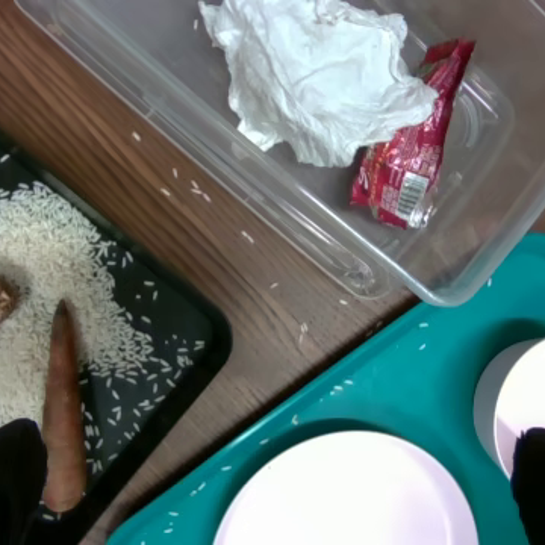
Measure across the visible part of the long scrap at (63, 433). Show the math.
Actual span ≈ 12.4 cm
Edges: (60, 303), (65, 510)
Apparent span = √((65 − 60)² + (510 − 303)²) = 207 px
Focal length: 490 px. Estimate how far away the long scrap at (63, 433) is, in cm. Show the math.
Distance = focal length × actual span / apparent span = 490 × 12.4 / 207 = 29.4 cm
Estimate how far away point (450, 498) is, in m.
0.345
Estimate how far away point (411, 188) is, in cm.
33.7
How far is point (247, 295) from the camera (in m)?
0.337
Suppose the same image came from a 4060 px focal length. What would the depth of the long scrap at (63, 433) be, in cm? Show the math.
Distance = focal length × actual span / apparent span = 4060 × 12.4 / 207 = 243.2 cm
